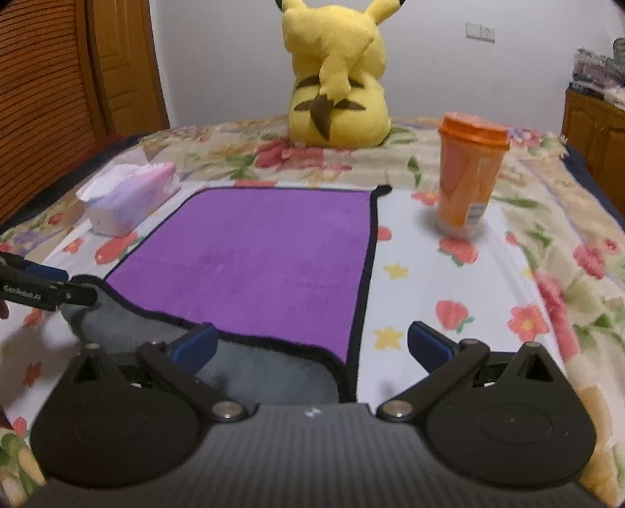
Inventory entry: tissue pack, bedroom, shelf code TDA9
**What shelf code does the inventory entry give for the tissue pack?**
TDA9

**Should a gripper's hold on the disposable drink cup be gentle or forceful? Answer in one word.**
Gentle

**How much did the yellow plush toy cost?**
Can't tell from the photo

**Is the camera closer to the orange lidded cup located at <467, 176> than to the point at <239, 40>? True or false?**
true

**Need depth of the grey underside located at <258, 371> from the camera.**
170 millimeters

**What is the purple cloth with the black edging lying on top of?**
A white cloth with printed strawberries

